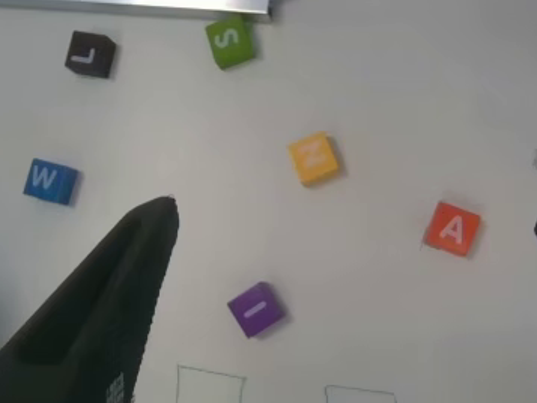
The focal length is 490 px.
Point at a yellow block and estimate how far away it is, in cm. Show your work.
Pixel: (313, 155)
Endpoints: (306, 138), (321, 179)
Size in the image = √((321 - 306)² + (179 - 138)²) = 44 px
Actual size ≈ 3.2 cm
Depth = focal length × actual size / size in the image = 490 × 3.2 / 44 = 35.6 cm
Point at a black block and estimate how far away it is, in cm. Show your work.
Pixel: (89, 60)
Endpoints: (70, 49), (112, 60)
Size in the image = √((112 - 70)² + (60 - 49)²) = 43 px
Actual size ≈ 3.2 cm
Depth = focal length × actual size / size in the image = 490 × 3.2 / 43 = 36.5 cm
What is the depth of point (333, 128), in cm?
36.5
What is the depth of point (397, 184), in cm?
35.6
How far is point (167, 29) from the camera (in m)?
0.387
